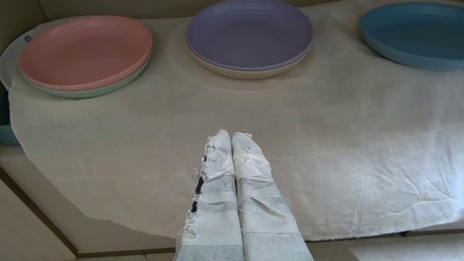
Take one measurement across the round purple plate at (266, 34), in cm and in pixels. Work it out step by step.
Physical span ≈ 19.8 cm
Edge pixels: (186, 34), (312, 34)
Apparent span = 312 - 186 = 126 px
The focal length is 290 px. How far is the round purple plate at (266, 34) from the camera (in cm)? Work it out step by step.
Distance from the camera = focal length · physical span / apparent span = 290 · 19.8 / 126 = 45.6 cm
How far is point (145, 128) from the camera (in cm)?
40.4
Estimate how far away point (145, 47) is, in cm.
45.8
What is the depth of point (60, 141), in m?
0.417
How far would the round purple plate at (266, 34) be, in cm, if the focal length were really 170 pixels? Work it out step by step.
Distance from the camera = focal length · physical span / apparent span = 170 · 19.8 / 126 = 26.7 cm
